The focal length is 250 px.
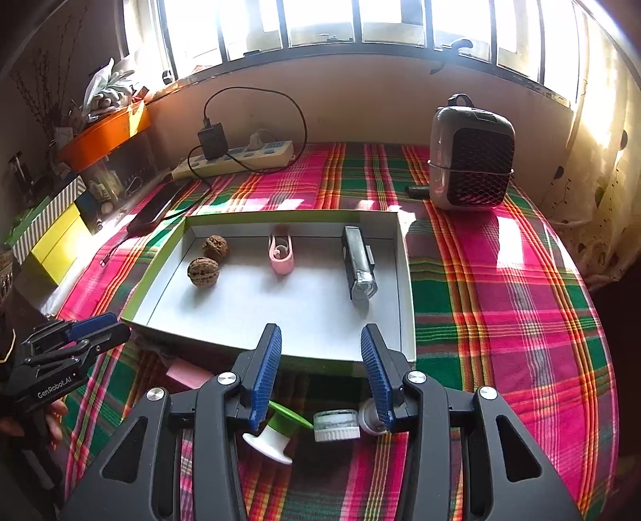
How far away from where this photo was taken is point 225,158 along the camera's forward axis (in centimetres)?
41.6

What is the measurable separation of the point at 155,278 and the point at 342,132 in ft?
1.434

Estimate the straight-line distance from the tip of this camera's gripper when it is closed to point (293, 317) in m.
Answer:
0.072

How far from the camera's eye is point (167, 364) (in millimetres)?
168

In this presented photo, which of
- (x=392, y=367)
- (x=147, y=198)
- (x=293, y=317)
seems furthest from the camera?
(x=147, y=198)

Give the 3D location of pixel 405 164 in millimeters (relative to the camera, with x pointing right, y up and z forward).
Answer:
(150, 179, 380)

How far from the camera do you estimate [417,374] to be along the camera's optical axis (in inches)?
2.99

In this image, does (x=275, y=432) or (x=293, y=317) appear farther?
(x=293, y=317)

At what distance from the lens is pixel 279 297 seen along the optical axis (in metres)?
0.213

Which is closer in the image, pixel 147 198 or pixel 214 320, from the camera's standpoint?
pixel 214 320

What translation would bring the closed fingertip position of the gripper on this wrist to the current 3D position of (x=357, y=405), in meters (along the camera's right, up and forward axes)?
(0.025, -0.055, 0.017)

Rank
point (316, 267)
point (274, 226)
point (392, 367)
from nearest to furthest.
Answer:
point (392, 367) < point (316, 267) < point (274, 226)

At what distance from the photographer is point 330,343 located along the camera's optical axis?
18.0 centimetres

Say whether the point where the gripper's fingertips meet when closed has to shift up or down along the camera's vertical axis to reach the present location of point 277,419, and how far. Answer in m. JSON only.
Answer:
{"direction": "down", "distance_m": 0.053}

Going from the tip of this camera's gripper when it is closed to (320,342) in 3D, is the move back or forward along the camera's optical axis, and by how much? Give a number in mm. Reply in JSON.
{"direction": "forward", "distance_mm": 52}

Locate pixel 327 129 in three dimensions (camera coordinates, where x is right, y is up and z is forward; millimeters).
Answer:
(18, 289, 454)

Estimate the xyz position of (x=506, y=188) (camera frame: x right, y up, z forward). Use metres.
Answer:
(0.240, 0.103, 0.236)

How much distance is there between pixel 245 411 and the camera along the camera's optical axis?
0.066 metres

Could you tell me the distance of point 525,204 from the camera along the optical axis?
0.289 metres

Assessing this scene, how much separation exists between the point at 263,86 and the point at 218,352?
493 mm

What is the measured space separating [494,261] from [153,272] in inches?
14.21

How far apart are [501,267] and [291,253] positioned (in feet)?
0.725

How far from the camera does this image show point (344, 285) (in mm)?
216

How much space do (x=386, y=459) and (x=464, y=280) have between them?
17.0 centimetres

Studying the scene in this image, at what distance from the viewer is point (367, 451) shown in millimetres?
124

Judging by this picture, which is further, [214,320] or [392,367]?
[214,320]

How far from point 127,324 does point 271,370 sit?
173mm
